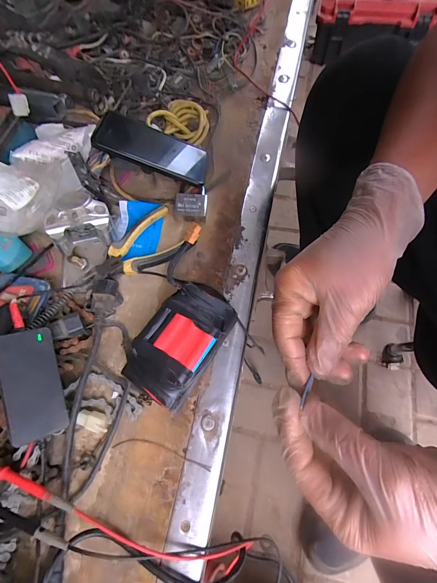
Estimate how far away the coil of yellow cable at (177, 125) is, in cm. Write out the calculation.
Endpoints: (149, 114), (206, 137)
True size: about 10.2 cm
Apparent size = sqrt((206 - 149)^2 + (137 - 114)^2) = 61 px
Focal length: about 300 px
Depth = focal length * true size / apparent size = 300 * 10.2 / 61 = 50.2 cm
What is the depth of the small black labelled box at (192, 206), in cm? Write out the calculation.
Endpoints: (174, 206), (207, 206)
True size: about 4.9 cm
Apparent size = 207 - 174 = 33 px
Depth = focal length * true size / apparent size = 300 * 4.9 / 33 = 44.5 cm
